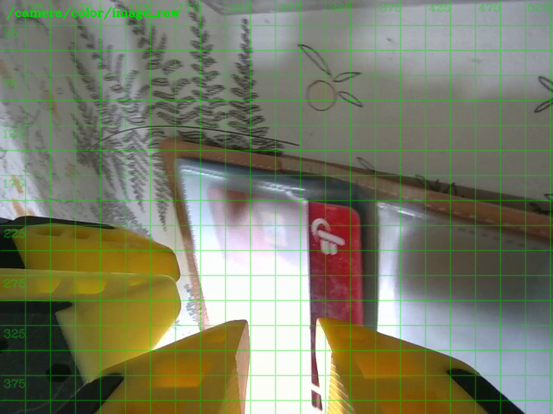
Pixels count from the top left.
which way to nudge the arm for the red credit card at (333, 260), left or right Right.
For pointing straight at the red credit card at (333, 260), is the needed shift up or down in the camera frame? Up.
